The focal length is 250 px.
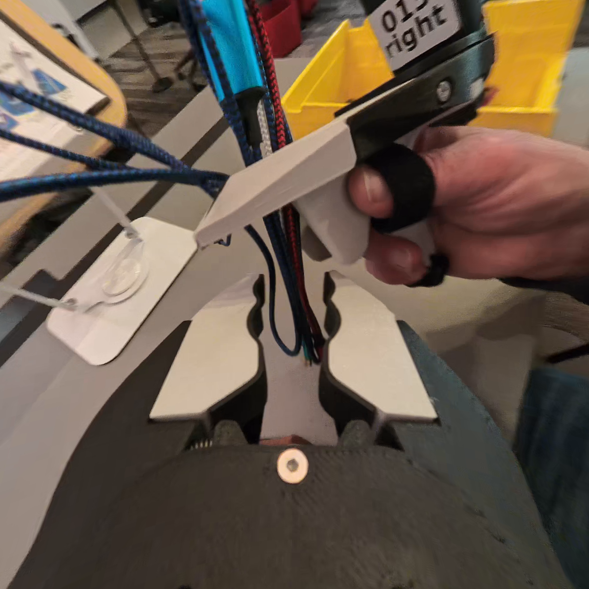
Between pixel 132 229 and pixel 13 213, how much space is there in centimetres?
16.1

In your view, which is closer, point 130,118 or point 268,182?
point 268,182

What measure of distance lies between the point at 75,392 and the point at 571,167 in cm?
48.6

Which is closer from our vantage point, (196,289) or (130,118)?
(196,289)

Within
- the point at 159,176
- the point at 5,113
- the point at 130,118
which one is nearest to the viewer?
the point at 159,176

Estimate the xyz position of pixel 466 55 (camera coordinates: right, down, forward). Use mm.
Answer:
(60, -83, 86)

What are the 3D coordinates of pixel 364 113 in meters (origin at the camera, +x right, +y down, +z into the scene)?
(0.023, -0.060, 0.082)

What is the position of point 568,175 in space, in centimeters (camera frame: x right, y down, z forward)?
(12.7, -5.5, 11.4)

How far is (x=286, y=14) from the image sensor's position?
6.527 feet

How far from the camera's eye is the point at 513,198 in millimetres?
117

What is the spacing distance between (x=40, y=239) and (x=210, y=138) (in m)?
1.637

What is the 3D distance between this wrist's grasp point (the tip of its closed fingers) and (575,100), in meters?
0.503

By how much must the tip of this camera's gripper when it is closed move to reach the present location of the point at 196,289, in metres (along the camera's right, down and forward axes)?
(-0.136, 0.003, 0.201)

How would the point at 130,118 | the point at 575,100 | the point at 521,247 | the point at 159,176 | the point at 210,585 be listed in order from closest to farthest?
the point at 210,585
the point at 159,176
the point at 521,247
the point at 575,100
the point at 130,118

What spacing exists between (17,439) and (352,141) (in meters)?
0.475

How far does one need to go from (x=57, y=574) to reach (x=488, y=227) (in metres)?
0.184

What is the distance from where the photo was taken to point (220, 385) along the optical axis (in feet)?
0.225

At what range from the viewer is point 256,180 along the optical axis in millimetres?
86

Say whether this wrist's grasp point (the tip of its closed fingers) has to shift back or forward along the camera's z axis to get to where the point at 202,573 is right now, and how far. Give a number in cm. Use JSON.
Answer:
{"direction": "back", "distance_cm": 10.6}

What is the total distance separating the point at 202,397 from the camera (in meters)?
0.066

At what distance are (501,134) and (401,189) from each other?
0.209 feet

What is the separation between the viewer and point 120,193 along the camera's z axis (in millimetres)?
499

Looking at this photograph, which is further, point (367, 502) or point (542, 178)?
point (542, 178)

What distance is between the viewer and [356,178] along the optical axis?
0.325 ft

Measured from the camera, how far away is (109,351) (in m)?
0.325

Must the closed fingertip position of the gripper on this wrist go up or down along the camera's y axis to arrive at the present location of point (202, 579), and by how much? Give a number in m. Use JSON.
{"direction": "down", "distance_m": 0.053}

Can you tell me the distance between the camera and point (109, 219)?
0.467 meters
